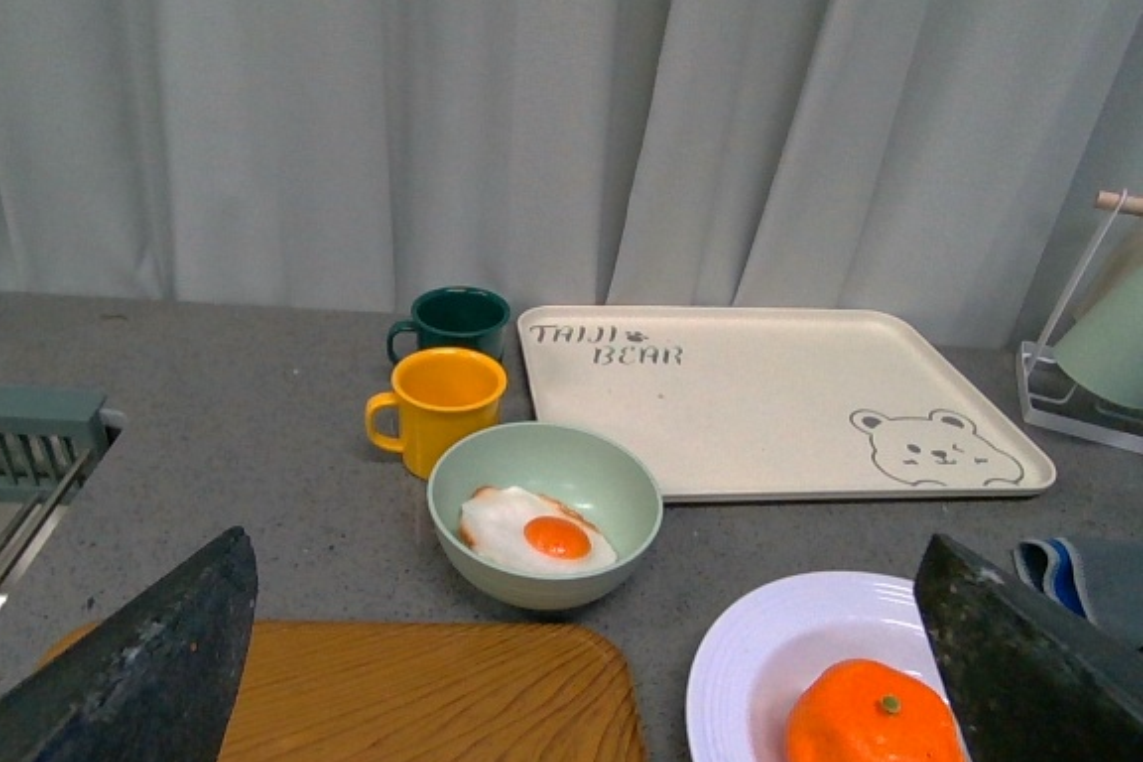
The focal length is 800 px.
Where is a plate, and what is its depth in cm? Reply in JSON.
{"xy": [739, 401], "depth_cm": 64.9}
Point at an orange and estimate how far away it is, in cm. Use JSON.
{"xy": [876, 757], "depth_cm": 32.9}
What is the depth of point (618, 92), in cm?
66.2
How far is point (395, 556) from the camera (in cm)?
48.5
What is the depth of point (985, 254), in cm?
71.1
